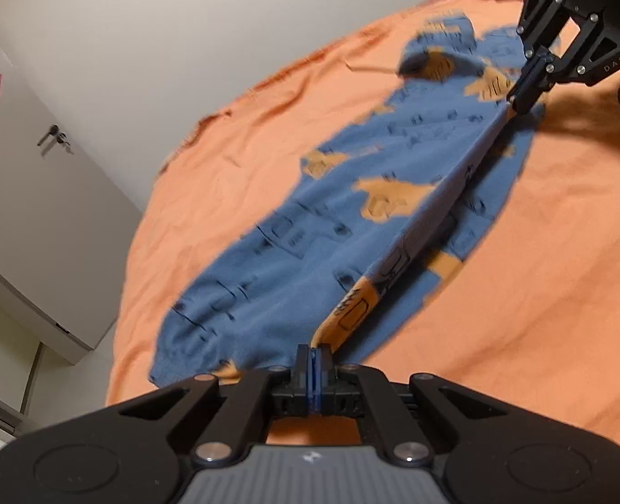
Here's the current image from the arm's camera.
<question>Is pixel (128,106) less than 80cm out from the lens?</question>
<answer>no</answer>
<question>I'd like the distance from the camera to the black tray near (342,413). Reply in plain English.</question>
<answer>No black tray in view, so I can't say.</answer>
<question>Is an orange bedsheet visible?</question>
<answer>yes</answer>
